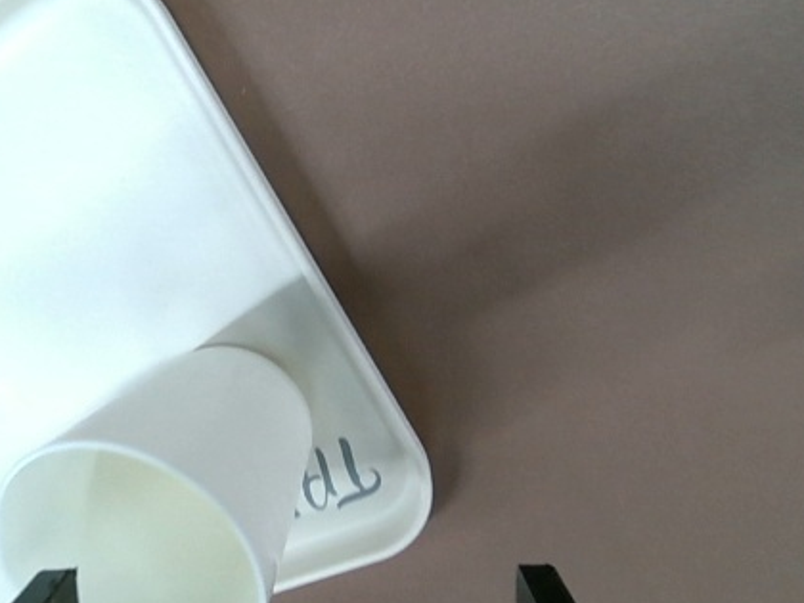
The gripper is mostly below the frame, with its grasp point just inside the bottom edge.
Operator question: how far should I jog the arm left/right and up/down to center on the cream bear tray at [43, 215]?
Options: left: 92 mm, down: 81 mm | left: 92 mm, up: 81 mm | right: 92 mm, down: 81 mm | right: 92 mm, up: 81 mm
left: 92 mm, up: 81 mm
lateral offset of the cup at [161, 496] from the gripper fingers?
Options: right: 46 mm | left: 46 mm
left: 46 mm
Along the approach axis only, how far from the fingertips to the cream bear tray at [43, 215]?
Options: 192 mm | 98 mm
98 mm
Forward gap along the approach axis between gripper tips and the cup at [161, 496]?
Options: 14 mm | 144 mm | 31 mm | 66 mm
66 mm
